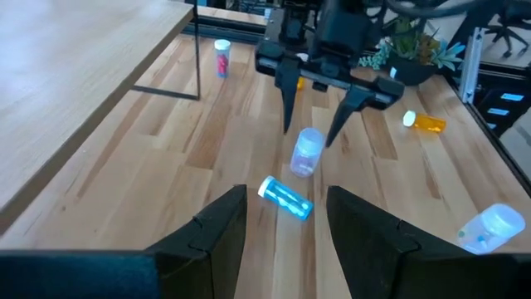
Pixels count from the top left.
(1) Please say whether the white cap at [504, 223] lies to the right of the robot's hand.
Solution: yes
(2) Identify whether the end effector should move up or down in the wrist image to point at the white cap at [504, 223].
Solution: down
(3) From the jaws, how far left or right is the light blue bottle at [274, 191], in inches?
Solution: left by 0.1 in
(4) How much does the wrist need to advance for the fingertips to be even with the light blue bottle at [274, 191], in inches?
Solution: approximately 7.3 in
(5) Need depth of the white cap at [504, 223] from the camera. Give it in inches.
Solution: approximately 10.7 in
